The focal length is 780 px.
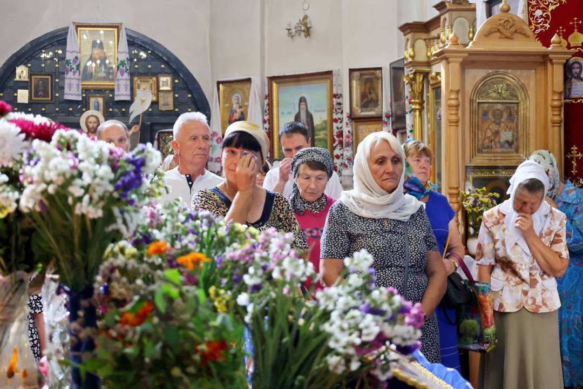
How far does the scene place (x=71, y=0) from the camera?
14.6m

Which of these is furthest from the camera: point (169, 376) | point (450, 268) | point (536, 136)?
point (536, 136)

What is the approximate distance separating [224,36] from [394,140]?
38.0 feet

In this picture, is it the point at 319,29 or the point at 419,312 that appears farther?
the point at 319,29

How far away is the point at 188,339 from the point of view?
1240 millimetres

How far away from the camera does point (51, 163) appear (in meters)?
1.34

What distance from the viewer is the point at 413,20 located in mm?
11789

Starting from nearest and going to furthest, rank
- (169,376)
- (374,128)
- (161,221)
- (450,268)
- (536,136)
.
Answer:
(169,376) → (161,221) → (450,268) → (536,136) → (374,128)

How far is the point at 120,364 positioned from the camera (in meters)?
1.29

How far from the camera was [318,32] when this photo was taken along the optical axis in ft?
44.1

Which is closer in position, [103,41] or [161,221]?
[161,221]

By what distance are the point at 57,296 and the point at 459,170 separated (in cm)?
490

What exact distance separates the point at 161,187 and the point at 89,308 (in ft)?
1.12

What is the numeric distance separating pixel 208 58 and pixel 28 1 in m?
3.43

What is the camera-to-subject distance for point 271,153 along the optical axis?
1334 cm

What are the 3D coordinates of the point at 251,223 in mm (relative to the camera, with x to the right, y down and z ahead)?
(-156, 114, 3033)

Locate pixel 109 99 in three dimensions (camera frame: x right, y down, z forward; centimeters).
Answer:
(-339, -177, 1456)

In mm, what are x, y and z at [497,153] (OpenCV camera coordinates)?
(1661, -328, 6289)

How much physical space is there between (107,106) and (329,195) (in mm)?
10132

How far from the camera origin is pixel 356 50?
1284 centimetres

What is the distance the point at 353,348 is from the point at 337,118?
11.7 m

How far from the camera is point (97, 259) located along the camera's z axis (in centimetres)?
147

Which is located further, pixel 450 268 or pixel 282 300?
pixel 450 268
